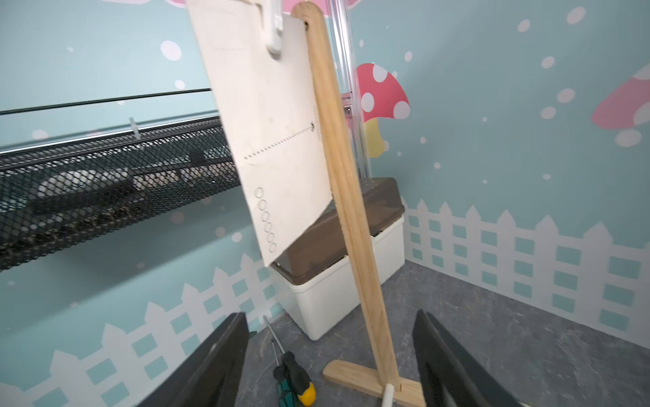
Prompt: Robot, is the wooden post at (337, 158) under 400 mm from your finger tips? Answer yes or no.
Response: Yes.

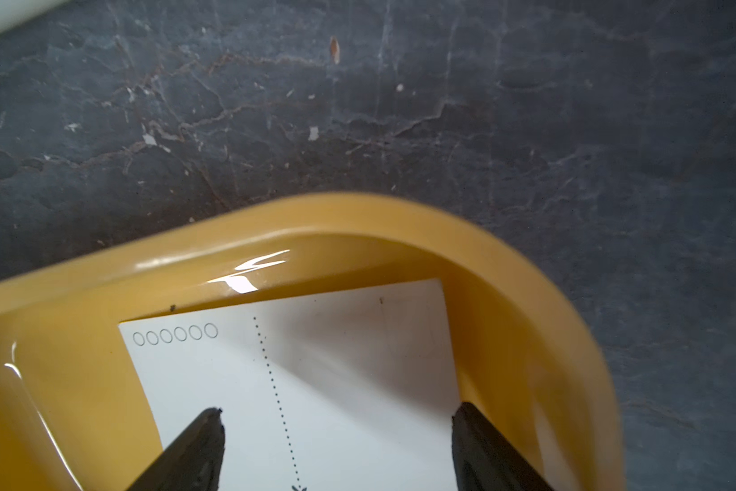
Prompt: Robot, is the loose postcard at (329, 373) under 40 mm from your finger tips? Answer yes or no.
Response: Yes.

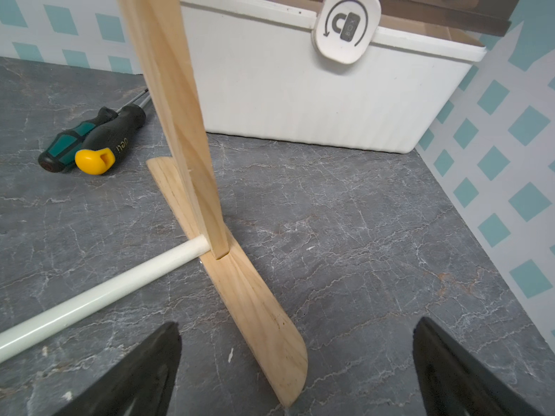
Prompt: Robot, is the white rod at (69, 312) under 240 mm from your finger tips? Answer yes or no.
Response: Yes.

